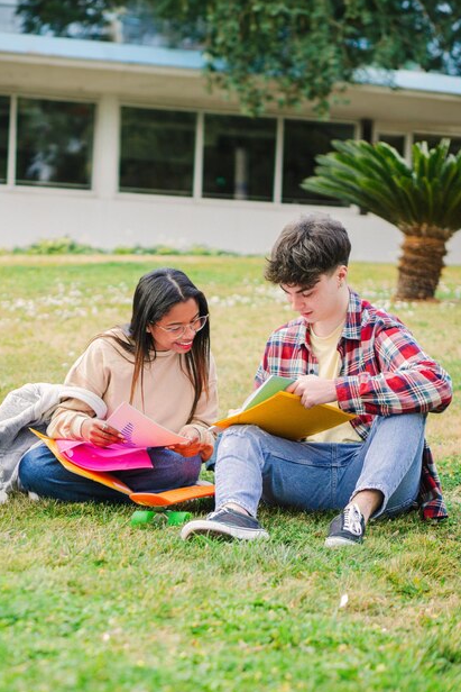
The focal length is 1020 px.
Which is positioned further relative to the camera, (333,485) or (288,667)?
(333,485)

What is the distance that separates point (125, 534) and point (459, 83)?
16.1 m

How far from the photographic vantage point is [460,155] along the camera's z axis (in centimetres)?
1032

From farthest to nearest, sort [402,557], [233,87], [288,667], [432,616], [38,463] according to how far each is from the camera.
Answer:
[233,87] > [38,463] > [402,557] > [432,616] > [288,667]

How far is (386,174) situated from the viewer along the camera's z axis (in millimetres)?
10639

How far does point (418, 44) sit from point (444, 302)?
7851 millimetres

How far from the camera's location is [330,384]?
12.7ft

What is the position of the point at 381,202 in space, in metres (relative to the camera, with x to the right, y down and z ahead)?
(1.61, -1.52, 10.89)

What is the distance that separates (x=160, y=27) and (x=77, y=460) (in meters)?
15.2

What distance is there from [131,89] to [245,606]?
14906 mm

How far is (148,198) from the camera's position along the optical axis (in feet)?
57.1

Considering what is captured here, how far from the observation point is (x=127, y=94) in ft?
56.4

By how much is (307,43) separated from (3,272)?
6268 millimetres

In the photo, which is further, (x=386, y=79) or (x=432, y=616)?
(x=386, y=79)

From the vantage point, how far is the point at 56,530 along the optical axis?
12.2 ft

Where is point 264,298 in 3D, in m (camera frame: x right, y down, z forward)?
(0.36, -0.51, 10.92)

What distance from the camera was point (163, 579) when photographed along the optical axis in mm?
3119

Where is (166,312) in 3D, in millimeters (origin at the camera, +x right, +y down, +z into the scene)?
(-254, -131, 4059)

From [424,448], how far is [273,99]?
42.2 feet

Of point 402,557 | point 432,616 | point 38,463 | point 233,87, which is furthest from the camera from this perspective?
point 233,87

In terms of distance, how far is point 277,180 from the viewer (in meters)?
17.9

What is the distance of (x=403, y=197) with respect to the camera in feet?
34.9

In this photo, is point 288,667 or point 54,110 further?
point 54,110
